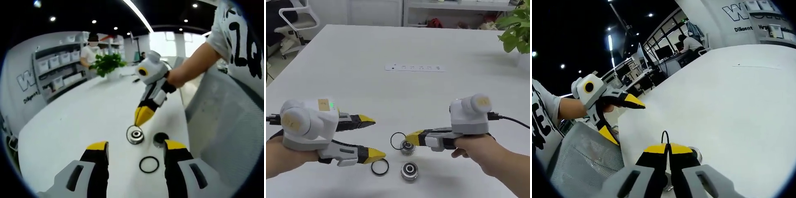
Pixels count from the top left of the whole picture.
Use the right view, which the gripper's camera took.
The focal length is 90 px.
The range from the camera to pixel 727,41 is 85.8 centimeters.
Pixel 684,92 appears at a camera distance of 37.3 centimeters.
The vector from pixel 675,138 to pixel 677,103 has a length of 15.2 centimeters.
The camera sees pixel 677,103 at a depth of 33.0 centimeters.
The vector from pixel 687,158 to pixel 727,41 has a length of 145.2 centimeters.
Seen from the camera, pixel 706,51 lies at a depth of 159.6 centimeters.
The depth at pixel 675,138 is 20.1 centimeters.
Pixel 687,158 sits 6.7 centimeters from the camera.
